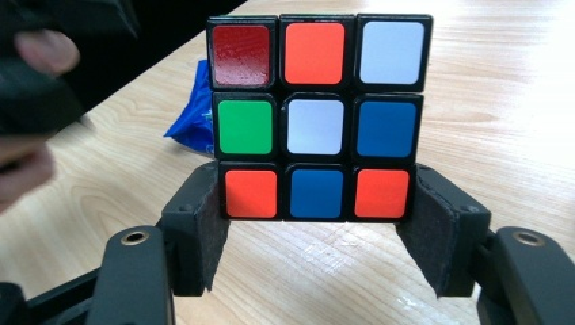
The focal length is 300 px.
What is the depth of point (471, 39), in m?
0.294
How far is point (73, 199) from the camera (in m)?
0.292
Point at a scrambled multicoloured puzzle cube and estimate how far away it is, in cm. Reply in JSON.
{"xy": [316, 118], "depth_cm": 8.1}
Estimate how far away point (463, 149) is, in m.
0.209
